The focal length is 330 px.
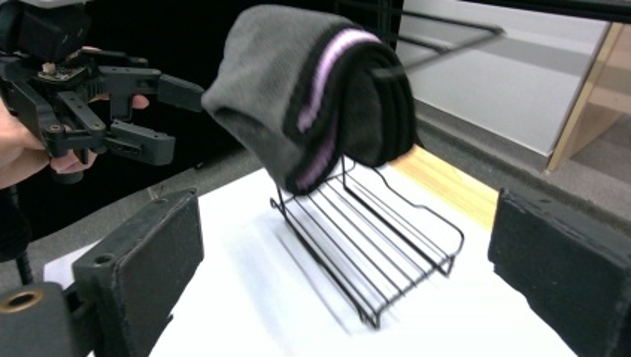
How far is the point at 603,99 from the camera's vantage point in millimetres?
1126

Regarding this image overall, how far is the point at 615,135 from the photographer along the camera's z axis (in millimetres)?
1506

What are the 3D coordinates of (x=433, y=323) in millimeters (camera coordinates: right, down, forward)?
(122, 150, 333)

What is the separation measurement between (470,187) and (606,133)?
60.96 inches

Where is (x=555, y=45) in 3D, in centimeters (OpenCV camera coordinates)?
(85.5, -47.3, 114.5)

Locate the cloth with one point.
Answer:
(314, 96)

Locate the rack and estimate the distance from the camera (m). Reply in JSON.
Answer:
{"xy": [373, 247], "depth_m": 0.413}

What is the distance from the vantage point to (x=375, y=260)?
0.399m

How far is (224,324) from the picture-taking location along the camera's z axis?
0.353 meters

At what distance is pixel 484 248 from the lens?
397mm

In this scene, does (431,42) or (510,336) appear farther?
(431,42)

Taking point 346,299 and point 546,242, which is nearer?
point 546,242

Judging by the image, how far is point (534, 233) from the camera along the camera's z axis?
7.8 centimetres

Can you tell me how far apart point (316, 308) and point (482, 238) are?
22.7cm

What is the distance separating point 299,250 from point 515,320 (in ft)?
0.818

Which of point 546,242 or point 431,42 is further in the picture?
point 431,42

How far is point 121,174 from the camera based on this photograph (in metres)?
1.325

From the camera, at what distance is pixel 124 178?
1.341m
